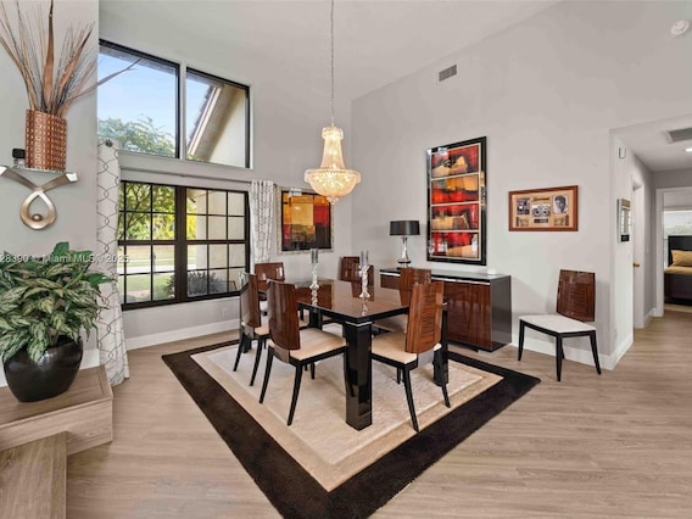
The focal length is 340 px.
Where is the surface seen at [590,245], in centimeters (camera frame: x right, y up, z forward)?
(254, 14, 339)

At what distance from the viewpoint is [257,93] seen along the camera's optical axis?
5.13 metres

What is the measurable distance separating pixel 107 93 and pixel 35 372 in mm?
3435

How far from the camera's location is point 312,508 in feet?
5.47

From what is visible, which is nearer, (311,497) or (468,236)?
(311,497)

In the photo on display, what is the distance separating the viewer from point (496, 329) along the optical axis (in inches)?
151

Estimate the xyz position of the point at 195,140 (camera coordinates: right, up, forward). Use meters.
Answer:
(-2.03, 1.62, 4.73)

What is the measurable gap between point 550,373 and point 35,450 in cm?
388

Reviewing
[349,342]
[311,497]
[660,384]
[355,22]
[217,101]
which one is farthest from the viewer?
[217,101]

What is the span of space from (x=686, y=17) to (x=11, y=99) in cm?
537

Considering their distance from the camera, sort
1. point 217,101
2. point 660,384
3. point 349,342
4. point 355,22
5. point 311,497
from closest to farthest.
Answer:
point 311,497
point 349,342
point 660,384
point 355,22
point 217,101

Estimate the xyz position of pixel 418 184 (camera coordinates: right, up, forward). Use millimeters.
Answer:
(1113, 1137, 5097)

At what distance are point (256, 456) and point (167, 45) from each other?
15.7ft

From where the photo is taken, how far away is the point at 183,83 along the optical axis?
15.0ft

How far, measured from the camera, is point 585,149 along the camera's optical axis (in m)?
3.39

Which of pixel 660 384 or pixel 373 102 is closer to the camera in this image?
pixel 660 384

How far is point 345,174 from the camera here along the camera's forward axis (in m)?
3.22

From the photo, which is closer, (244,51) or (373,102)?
(244,51)

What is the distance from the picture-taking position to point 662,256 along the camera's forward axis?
5.14 meters

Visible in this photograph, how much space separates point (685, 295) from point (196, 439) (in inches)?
309

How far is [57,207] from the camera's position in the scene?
276 cm

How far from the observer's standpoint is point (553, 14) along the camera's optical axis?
354cm

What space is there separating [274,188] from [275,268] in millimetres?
1414
